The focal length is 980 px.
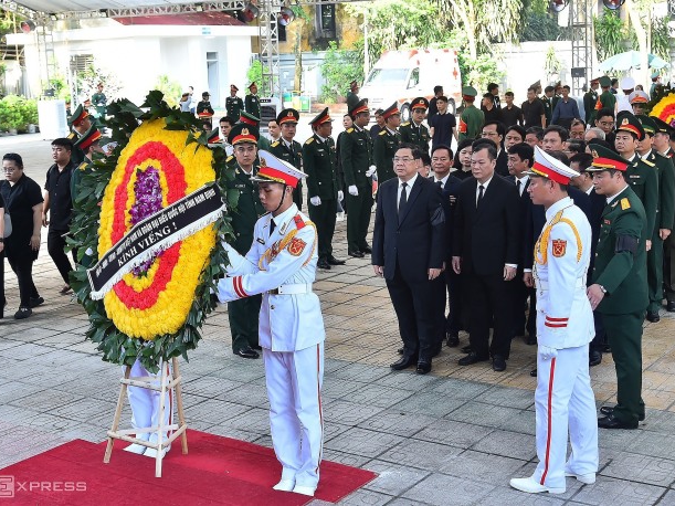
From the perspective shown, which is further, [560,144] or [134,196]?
[560,144]

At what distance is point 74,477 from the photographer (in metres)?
5.63

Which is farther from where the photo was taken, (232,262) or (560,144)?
(560,144)

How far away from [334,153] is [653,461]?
7.11m

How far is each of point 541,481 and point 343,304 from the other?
16.1 ft

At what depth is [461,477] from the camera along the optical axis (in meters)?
5.53

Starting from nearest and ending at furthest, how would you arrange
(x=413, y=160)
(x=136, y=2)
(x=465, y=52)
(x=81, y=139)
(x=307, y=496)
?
(x=307, y=496) → (x=413, y=160) → (x=81, y=139) → (x=136, y=2) → (x=465, y=52)

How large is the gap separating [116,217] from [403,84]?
28282mm

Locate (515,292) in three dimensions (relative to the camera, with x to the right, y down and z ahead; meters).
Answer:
(1.45, 0.32, 7.95)

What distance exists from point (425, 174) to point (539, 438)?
320 centimetres

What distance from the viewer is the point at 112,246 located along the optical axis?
18.4ft

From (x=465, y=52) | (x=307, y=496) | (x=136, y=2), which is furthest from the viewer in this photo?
(x=465, y=52)

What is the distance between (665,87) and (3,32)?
33.3 metres

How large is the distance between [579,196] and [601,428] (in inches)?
74.8

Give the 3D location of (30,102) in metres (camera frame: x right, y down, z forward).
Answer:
(-11.53, -5.66, 36.62)

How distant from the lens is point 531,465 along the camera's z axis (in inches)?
224

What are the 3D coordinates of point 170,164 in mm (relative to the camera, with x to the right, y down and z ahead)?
(-944, -503, 5525)

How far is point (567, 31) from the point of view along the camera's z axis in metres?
50.1

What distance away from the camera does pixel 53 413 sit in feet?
22.4

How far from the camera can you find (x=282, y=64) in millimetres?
47524

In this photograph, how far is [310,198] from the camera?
11.7 m

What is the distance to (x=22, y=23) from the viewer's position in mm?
35312

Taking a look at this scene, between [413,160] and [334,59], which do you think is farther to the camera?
[334,59]
